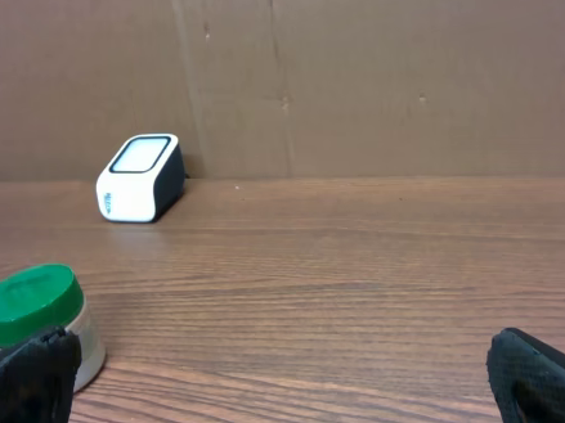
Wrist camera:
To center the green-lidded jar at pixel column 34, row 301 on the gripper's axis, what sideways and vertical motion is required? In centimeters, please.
18.4 centimeters to the left / 12.0 centimeters down
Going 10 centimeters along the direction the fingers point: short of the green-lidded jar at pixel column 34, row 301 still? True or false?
true
